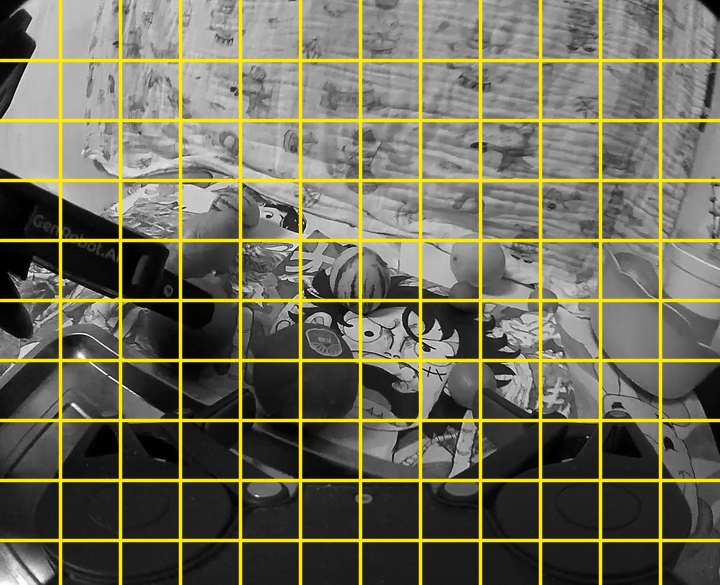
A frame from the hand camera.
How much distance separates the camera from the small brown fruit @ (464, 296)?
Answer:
Roughly 29.6 centimetres.
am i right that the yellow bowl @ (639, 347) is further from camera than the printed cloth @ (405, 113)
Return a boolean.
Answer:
false
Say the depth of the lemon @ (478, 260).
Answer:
Somewhere near 32.1 centimetres.
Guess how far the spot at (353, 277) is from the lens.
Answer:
The camera is 25.5 centimetres from the spot at (353, 277).
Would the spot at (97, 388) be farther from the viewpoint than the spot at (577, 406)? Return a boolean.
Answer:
false
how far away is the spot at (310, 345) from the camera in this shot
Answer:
Depth: 16.6 centimetres.
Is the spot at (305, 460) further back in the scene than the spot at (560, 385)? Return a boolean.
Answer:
false
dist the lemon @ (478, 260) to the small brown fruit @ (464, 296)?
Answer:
Around 5.1 centimetres.
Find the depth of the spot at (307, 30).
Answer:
About 28.1 centimetres from the camera.
